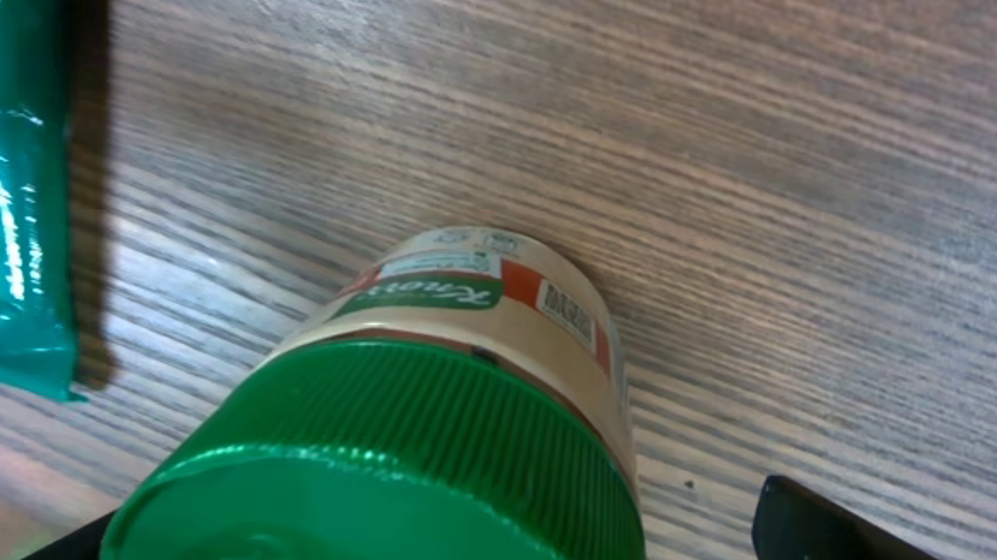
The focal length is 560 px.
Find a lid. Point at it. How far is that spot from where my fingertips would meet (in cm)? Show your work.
Where the fingertips would meet: pixel (485, 502), depth ≈ 9.5 cm
Lid: pixel (391, 480), depth ≈ 5.5 cm
Forward = object depth − fingertip depth = 5.5 − 9.5 = -4.0 cm
Right of the fingertips ≈ -0.9 cm
Down from the fingertips ≈ -1.7 cm
Distance = √(forward² + right² + down²) = √((-4.0)² + (-0.9)² + (-1.7)²) = 4.4 cm
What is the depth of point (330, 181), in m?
0.130
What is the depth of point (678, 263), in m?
0.123
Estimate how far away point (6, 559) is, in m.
0.206
